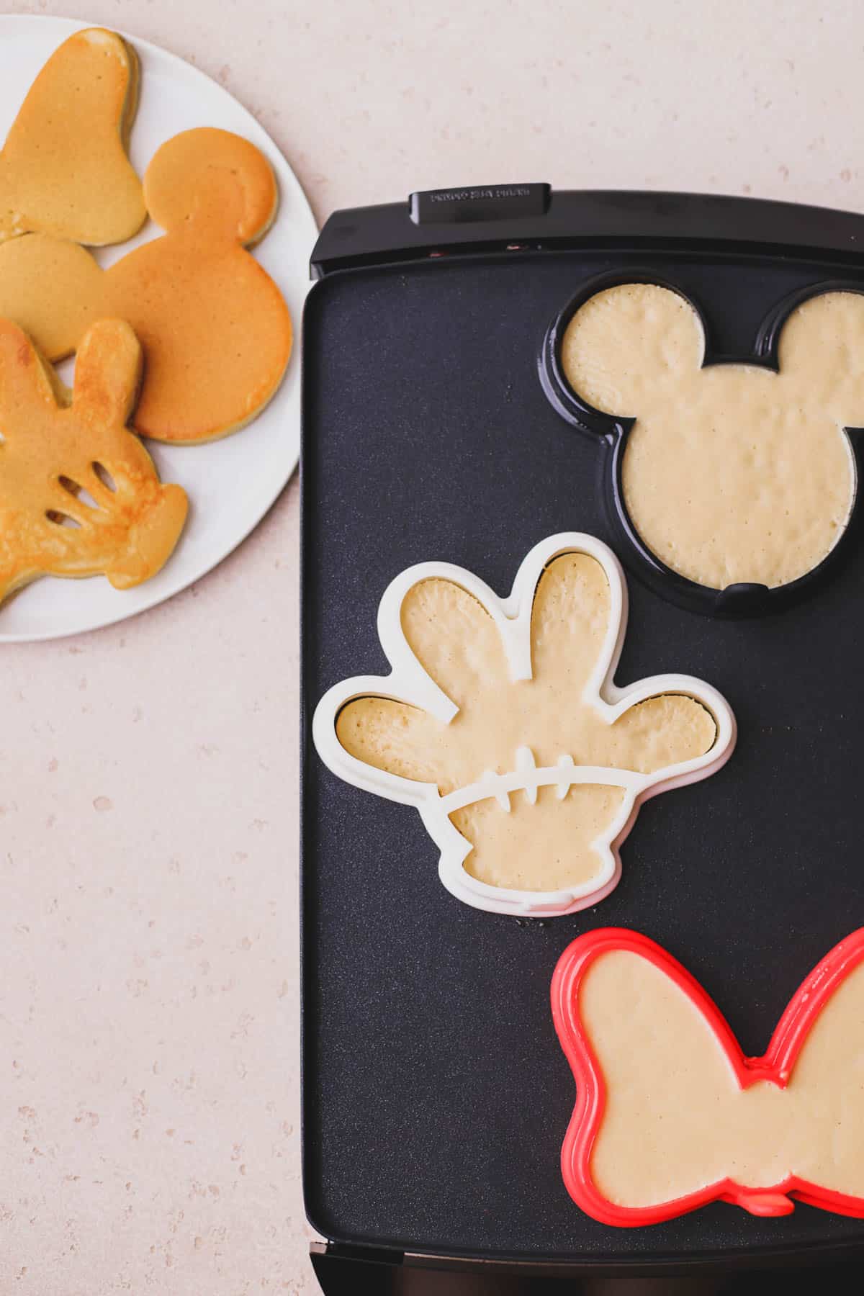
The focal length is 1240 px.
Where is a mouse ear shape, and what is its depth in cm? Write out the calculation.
Position in the image: (630, 346)
Edge pixels: (567, 381), (695, 311)
Span in pixels = √((695 − 567)² + (381 − 311)²) = 146 px
True span ≈ 5.8 cm
Depth = focal length × true span ÷ span in pixels = 1240 × 5.8 ÷ 146 = 49.3 cm
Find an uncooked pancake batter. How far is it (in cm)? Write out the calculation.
Position in the image: (521, 722)
Edge pixels: (402, 613), (617, 810)
Span in pixels = √((617 − 402)² + (810 − 613)²) = 292 px
True span ≈ 11.3 cm
Depth = focal length × true span ÷ span in pixels = 1240 × 11.3 ÷ 292 = 48.0 cm
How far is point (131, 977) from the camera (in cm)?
66.4
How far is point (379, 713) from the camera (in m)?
0.488
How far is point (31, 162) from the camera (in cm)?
64.8
